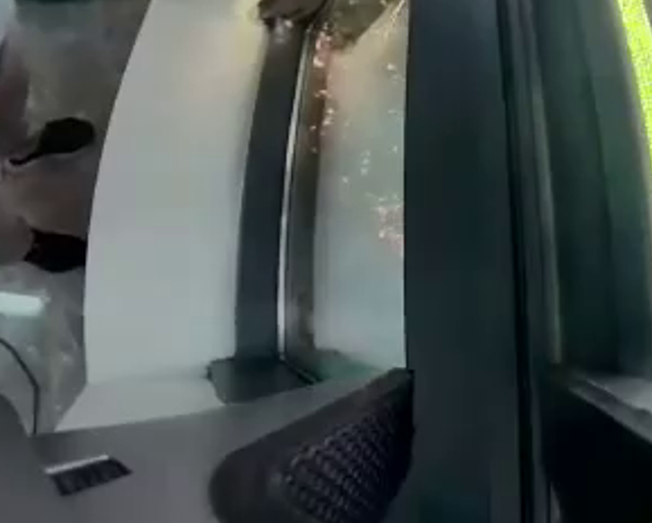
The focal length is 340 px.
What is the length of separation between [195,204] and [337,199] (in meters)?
0.29

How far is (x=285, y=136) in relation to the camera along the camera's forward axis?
2.421ft

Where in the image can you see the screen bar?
(468, 192)

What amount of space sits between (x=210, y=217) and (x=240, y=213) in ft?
0.19

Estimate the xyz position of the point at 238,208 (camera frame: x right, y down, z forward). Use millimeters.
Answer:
(-180, -103, 732)

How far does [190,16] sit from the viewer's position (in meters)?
0.70

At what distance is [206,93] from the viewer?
720mm

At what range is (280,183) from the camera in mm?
733

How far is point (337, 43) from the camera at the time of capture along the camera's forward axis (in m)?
0.66

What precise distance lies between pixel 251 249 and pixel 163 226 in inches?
6.97

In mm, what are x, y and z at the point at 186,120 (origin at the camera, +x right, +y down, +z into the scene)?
(-303, -274, 712)

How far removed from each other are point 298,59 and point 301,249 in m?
0.43

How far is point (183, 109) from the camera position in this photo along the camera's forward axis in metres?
0.71

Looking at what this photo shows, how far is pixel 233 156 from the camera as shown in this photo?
0.73 m

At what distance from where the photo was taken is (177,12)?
2.283ft
